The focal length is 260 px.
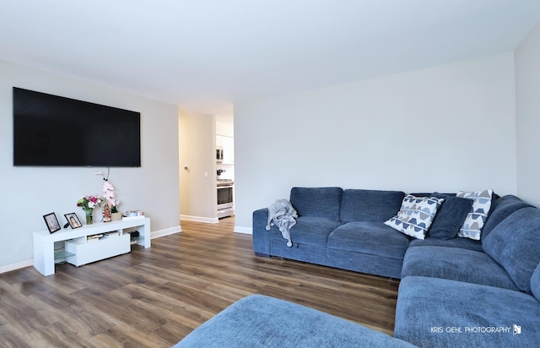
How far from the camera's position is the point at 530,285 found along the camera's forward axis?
57.2 inches

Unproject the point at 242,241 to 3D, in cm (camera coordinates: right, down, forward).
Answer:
(-45, 112, 437)

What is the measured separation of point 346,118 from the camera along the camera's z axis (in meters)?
3.99

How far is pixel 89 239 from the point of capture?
3.46 metres

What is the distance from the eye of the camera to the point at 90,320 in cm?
206

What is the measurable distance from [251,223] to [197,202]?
6.09ft

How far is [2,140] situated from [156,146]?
6.59ft

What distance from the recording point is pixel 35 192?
3314mm

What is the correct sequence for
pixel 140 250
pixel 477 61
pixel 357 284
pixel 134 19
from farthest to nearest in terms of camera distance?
pixel 140 250 → pixel 477 61 → pixel 357 284 → pixel 134 19

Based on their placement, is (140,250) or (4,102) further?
(140,250)

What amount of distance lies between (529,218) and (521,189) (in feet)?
4.85

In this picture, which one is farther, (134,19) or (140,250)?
(140,250)

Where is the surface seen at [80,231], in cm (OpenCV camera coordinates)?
(-240, 72, 336)

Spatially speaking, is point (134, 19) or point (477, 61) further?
point (477, 61)

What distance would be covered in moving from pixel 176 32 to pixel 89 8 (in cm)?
68

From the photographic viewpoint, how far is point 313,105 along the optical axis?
168 inches

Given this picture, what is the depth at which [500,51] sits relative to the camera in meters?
2.99

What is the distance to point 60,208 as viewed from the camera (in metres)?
3.53

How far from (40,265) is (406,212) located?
14.0 ft

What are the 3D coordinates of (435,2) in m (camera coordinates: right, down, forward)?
(1.32, -1.36, 2.11)

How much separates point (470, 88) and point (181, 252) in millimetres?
4328

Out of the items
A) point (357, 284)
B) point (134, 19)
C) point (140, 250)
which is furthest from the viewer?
point (140, 250)

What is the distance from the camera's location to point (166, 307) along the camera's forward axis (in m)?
2.24
